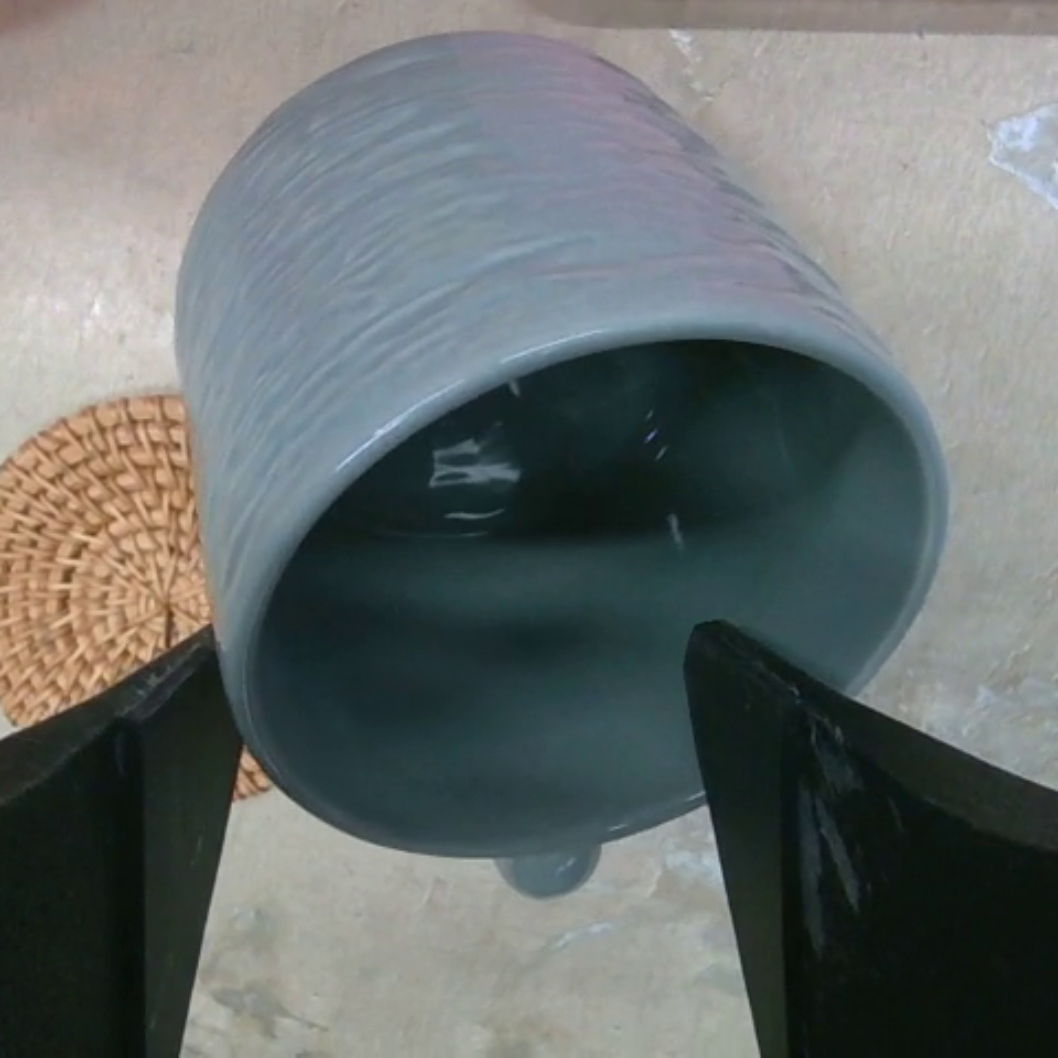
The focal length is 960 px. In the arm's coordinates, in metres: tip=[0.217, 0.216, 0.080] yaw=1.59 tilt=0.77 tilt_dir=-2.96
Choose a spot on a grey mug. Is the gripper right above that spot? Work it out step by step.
Grey mug: at (567, 441)
Where the gripper would land: (493, 606)
Offset right in the picture ≈ 0.013 m
Offset up in the picture ≈ 0.030 m
Picture right, in the arm's axes = (cos(yaw), sin(yaw)) = (cos(1.59), sin(1.59)) = (-0.019, 1.000)
Picture up, in the arm's axes = (-sin(yaw), cos(yaw)) = (-1.000, -0.019)
Move = offset right * picture right + offset up * picture up = 0.013 * (-0.019, 1.000) + 0.030 * (-1.000, -0.019) = (-0.030, 0.012) m
Goal = tip + move = (0.217, 0.216) + (-0.030, 0.012) = (0.187, 0.228) m
Length of the move = sqrt((-0.030)^2 + 0.012^2) = 0.032 m
Lined up (within 0.02 m)? 0.032 >= 0.02, so no
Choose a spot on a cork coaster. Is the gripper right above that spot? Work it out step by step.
Cork coaster: at (80, 556)
Where the gripper would land: (493, 606)
Offset right in the picture ≈ -0.102 m
Offset up in the picture ≈ 0.002 m
Picture right, in the arm's axes = (cos(yaw), sin(yaw)) = (cos(1.59), sin(1.59)) = (-0.019, 1.000)
Picture up, in the arm's axes = (-sin(yaw), cos(yaw)) = (-1.000, -0.019)
Move = offset right * picture right + offset up * picture up = -0.102 * (-0.019, 1.000) + 0.002 * (-1.000, -0.019) = (0.000, -0.102) m
Goal = tip + move = (0.217, 0.216) + (0.000, -0.102) = (0.217, 0.114) m
Length of the move = sqrt(0.000^2 + (-0.102)^2) = 0.102 m
Lined up (within 0.02 m)? 0.102 >= 0.02, so no
